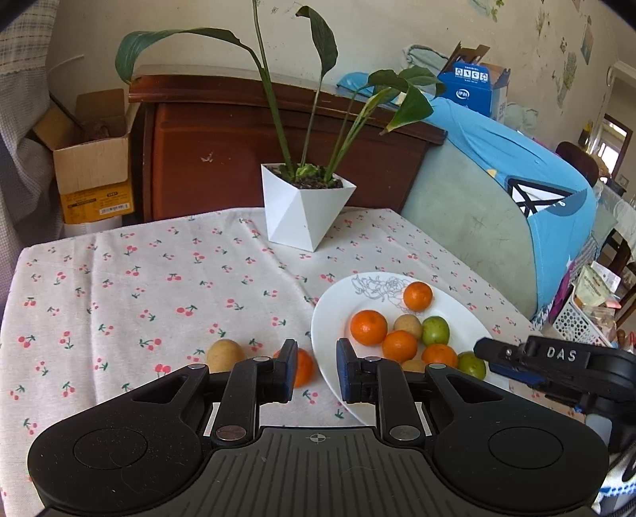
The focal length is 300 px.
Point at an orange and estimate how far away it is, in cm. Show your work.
Position in the image: (367, 327)
Edges: (349, 327), (387, 327)
Span in pixels = 387 - 349 = 38 px
Actual span ≈ 3.1 cm
Distance from the camera = focal length · actual span / span in pixels = 300 · 3.1 / 38 = 24.5 cm
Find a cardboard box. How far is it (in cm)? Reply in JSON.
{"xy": [94, 169], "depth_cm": 31.6}
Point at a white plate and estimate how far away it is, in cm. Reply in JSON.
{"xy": [376, 291], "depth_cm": 30.2}
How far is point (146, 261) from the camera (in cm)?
26.1
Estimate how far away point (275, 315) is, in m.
0.256
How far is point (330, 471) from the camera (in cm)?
4.9
